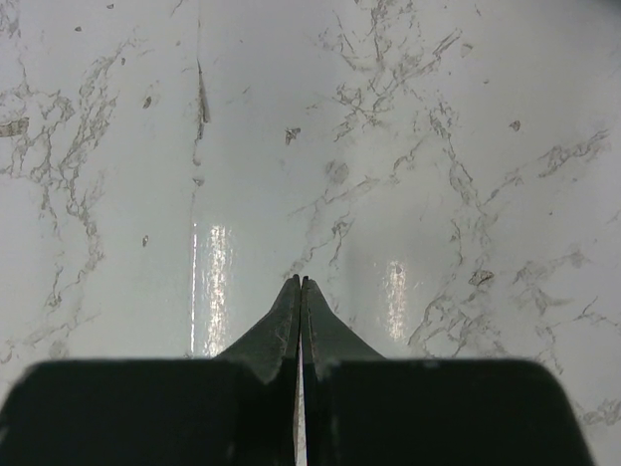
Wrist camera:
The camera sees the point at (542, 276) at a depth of 0.205 meters.
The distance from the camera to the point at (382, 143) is 0.210 meters.
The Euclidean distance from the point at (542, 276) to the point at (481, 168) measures 0.066 meters.
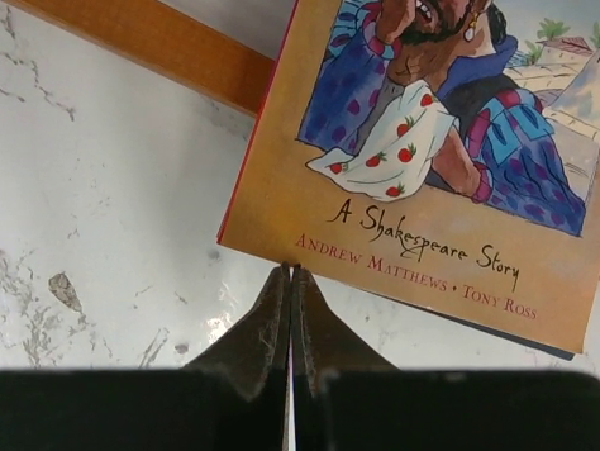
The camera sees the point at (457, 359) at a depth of 0.240 meters.
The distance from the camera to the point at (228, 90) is 0.164 meters.
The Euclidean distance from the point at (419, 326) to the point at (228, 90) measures 0.138 meters.
